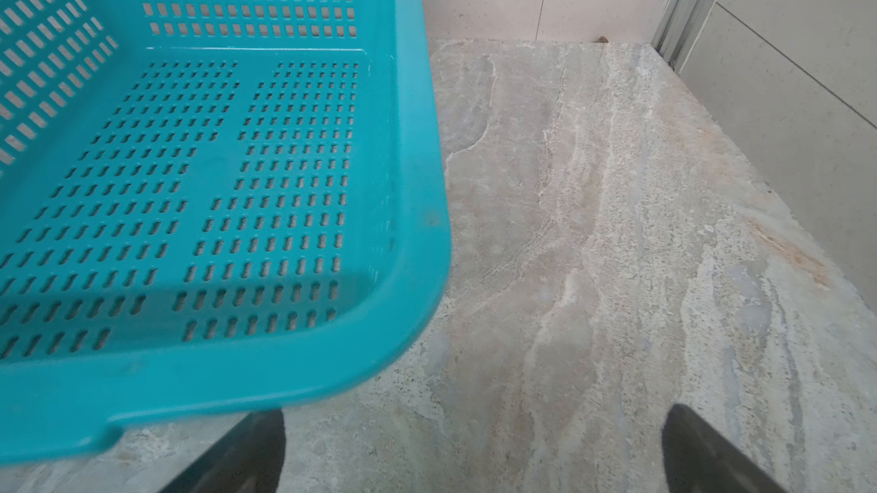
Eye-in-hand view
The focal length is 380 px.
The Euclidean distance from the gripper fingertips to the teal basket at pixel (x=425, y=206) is 5.6 cm.
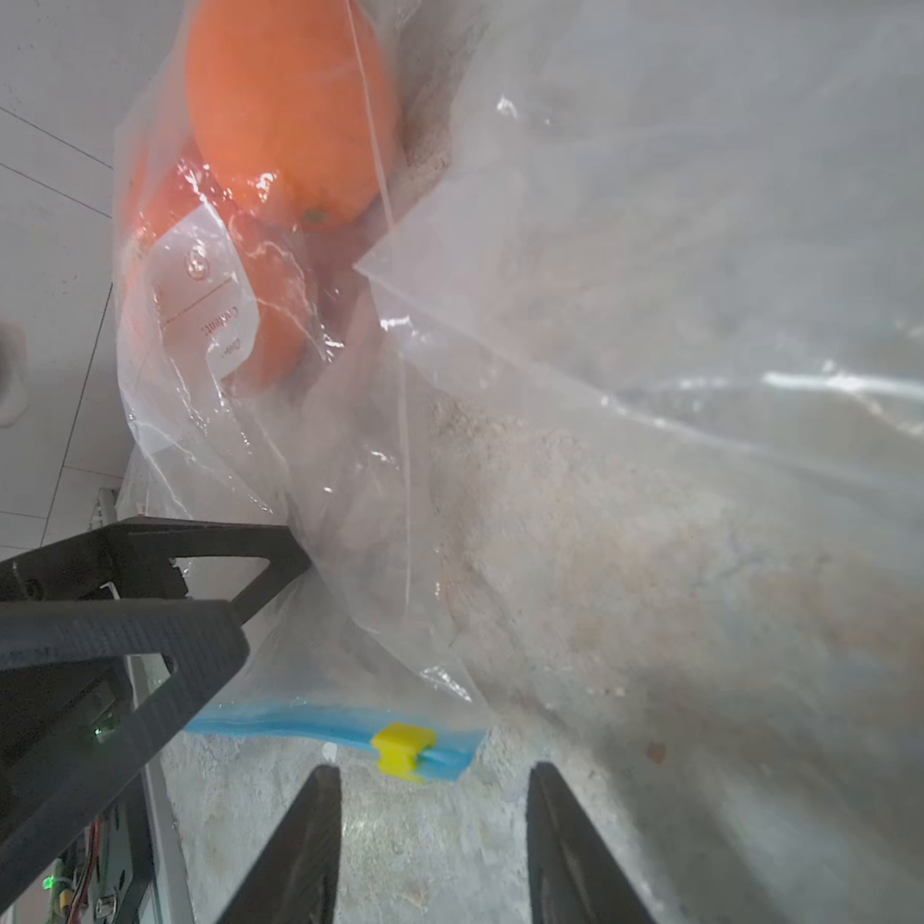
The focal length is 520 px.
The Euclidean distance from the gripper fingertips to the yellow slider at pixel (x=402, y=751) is 3.2 cm.
